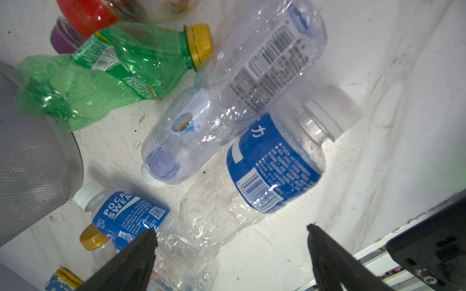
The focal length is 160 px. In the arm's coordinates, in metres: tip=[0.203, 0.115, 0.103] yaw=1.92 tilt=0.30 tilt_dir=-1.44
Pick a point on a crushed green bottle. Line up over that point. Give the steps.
Crushed green bottle: at (96, 76)
Where the gripper would land: (239, 199)
Gap right in the image ≈ -0.122 m
Gap up in the image ≈ 0.076 m
Image right, in the arm's axes = (cos(yaw), sin(yaw)) = (cos(1.92), sin(1.92)) = (-0.342, 0.940)
Image up, in the arm's axes = (-sin(yaw), cos(yaw)) = (-0.940, -0.342)
Move = gap right × image right + gap up × image up = -0.122 × (-0.342, 0.940) + 0.076 × (-0.940, -0.342) = (-0.030, -0.141) m
Target = tip + move = (0.203, 0.115) + (-0.030, -0.141) = (0.173, -0.026) m
Distance to move = √((-0.030)² + (-0.141)²) = 0.144 m
Already lined up (within 0.02 m)? 0.144 ≥ 0.02, so no
